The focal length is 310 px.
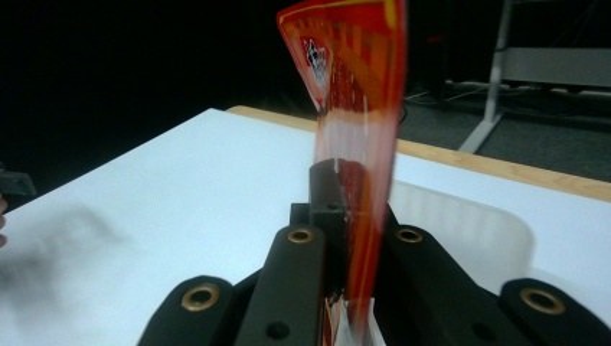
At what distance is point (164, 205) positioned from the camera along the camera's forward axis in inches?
18.75

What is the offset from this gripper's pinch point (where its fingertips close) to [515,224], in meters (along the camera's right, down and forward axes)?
(0.213, 0.048, 0.217)

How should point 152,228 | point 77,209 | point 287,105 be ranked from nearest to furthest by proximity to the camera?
point 152,228 → point 77,209 → point 287,105

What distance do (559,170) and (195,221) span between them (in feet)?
4.811

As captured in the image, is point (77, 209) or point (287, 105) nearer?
point (77, 209)

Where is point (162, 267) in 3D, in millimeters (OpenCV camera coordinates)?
(-170, 113, 372)

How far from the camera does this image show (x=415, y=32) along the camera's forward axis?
191.1 cm

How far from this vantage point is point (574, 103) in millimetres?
1645

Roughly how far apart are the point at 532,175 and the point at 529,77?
1352 millimetres

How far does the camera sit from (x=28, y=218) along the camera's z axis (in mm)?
515

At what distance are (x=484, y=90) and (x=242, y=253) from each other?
200.3 centimetres

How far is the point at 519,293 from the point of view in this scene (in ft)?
0.185

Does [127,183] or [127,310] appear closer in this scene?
[127,310]

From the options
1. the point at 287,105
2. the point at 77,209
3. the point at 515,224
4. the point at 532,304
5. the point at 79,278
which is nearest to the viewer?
the point at 532,304

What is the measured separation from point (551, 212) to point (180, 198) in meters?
0.480

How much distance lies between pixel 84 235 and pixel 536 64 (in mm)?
1743

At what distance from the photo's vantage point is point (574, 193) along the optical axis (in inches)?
14.23

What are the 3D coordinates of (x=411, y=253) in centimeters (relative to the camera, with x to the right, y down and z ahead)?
(2.3, 1.7, 6.8)

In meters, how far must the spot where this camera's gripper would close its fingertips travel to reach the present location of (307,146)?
0.431

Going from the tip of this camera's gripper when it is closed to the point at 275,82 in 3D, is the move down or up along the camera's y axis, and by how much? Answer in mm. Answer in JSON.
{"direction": "up", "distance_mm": 490}

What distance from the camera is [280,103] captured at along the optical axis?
1.748 m

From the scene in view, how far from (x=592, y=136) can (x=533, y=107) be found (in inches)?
12.97

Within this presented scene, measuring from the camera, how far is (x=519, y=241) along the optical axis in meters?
0.311

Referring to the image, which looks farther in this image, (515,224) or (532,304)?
(515,224)

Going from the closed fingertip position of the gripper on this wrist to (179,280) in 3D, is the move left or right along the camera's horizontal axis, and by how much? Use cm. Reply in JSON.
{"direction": "left", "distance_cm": 15.0}

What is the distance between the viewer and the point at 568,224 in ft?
1.039

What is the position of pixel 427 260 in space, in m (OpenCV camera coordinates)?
(0.026, 0.018, 0.065)
